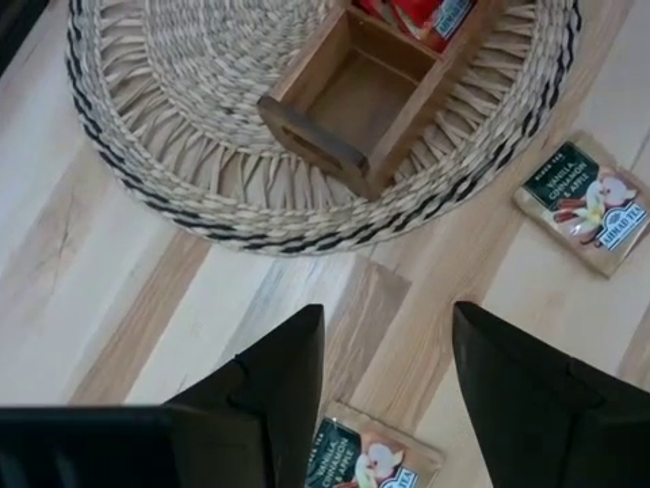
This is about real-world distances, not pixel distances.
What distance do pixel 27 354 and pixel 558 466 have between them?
1.156 feet

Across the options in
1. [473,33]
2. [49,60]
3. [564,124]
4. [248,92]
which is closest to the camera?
[473,33]

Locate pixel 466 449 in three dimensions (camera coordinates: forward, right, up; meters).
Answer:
(0.256, 0.085, -0.123)

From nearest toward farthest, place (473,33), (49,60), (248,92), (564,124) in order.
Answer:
(473,33), (564,124), (248,92), (49,60)

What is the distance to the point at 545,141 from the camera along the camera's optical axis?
0.28m

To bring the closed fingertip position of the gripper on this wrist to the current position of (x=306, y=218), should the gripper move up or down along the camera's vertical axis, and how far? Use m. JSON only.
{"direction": "up", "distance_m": 0.037}

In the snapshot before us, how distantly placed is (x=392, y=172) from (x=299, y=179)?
6.3cm

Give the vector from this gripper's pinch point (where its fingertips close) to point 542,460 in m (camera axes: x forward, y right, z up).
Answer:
(-0.045, 0.016, -0.013)

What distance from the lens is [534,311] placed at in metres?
0.26

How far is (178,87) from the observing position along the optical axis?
0.32m

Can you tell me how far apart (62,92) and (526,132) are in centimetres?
33.7

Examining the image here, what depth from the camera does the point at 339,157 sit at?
8.99 inches

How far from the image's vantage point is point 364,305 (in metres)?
0.28

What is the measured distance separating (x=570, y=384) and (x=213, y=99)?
30.6cm

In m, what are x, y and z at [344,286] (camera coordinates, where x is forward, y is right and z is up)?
(0.285, 0.013, -0.028)

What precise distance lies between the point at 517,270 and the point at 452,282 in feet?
0.14

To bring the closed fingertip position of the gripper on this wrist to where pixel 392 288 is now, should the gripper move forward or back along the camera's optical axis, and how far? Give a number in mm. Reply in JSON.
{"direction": "forward", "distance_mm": 171}

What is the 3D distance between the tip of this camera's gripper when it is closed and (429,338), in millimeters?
174

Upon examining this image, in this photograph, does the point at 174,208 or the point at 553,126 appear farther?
the point at 174,208

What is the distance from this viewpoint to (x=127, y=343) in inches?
11.94

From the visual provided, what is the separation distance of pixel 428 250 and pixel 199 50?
0.22m

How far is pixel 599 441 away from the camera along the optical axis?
0.05 meters

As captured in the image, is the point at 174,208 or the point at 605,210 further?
the point at 174,208

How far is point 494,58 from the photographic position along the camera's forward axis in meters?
0.29

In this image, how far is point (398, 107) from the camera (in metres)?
0.28

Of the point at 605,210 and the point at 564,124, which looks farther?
the point at 564,124

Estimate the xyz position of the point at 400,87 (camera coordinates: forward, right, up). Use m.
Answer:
(0.284, 0.049, 0.102)
